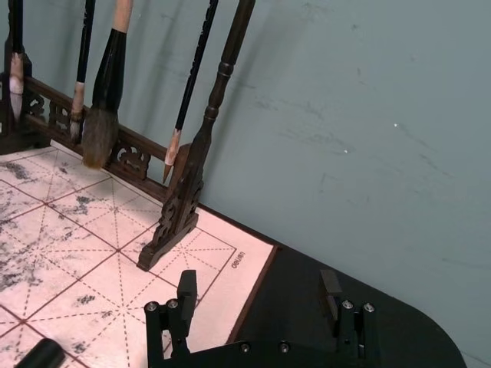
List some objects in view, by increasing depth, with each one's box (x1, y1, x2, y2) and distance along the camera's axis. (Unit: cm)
1. black cylindrical object: [77, 0, 95, 83]; 27.7 cm
2. black cylindrical object: [92, 29, 127, 113]; 28.2 cm
3. calligraphy brush: [81, 0, 133, 169]; 29.5 cm
4. white grid practice mat: [0, 143, 272, 368]; 30.6 cm
5. black cylindrical object: [12, 0, 23, 54]; 30.6 cm
6. calligraphy brush: [70, 0, 95, 144]; 31.4 cm
7. calligraphy brush: [9, 0, 24, 122]; 32.9 cm
8. wooden brush stand: [0, 0, 255, 271]; 42.3 cm

